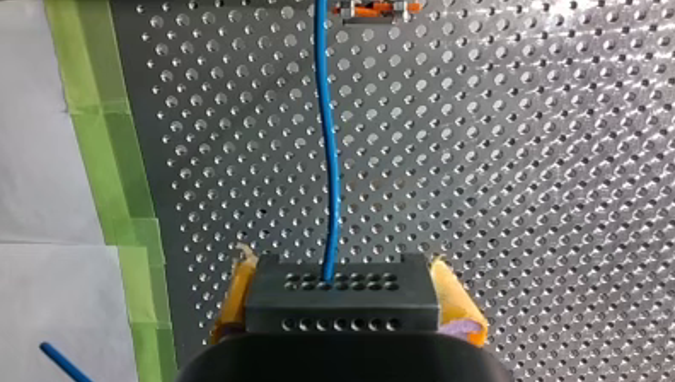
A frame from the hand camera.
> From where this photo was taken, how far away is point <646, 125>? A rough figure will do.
414 mm
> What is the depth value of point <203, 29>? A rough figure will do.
396 mm
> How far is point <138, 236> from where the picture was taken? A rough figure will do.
456 mm
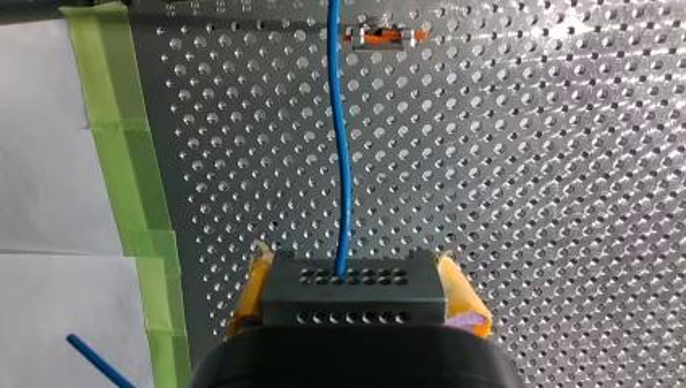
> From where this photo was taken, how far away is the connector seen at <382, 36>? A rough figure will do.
238 mm
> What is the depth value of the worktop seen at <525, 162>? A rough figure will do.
417 mm
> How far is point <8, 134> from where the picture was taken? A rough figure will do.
421 mm
